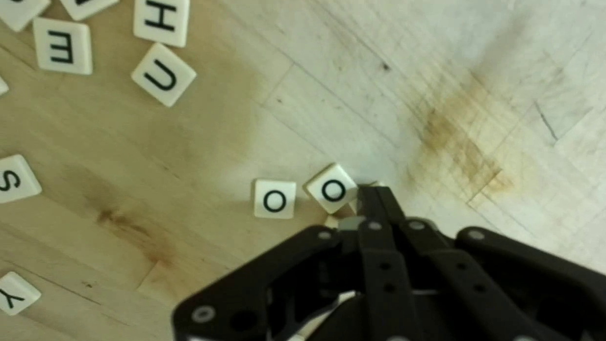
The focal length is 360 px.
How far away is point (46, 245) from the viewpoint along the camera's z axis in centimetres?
17.4

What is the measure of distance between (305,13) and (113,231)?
0.13 meters

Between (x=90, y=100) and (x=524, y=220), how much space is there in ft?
0.70

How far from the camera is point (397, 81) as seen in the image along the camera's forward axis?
0.15 m

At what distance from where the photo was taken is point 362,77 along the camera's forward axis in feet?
0.50

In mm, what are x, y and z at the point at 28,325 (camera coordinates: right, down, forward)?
(-144, 82, 190)

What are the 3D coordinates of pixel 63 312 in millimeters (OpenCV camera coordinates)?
(-125, 74, 189)

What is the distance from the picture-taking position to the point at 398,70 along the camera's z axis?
0.503ft

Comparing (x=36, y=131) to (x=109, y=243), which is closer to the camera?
(x=36, y=131)

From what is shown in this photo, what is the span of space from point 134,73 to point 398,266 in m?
0.12

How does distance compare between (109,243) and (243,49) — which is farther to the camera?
(109,243)

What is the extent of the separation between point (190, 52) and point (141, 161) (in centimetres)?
5.3

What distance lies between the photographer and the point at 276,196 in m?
0.17

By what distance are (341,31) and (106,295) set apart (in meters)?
0.17

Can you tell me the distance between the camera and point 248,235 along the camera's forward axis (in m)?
0.18

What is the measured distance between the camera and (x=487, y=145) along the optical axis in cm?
16.8

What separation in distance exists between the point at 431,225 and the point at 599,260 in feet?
0.46

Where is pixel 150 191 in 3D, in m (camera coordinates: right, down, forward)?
(-0.070, 0.010, 0.167)

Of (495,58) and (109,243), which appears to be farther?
(109,243)

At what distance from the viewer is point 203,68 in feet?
0.49

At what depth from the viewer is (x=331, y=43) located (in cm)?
14.8
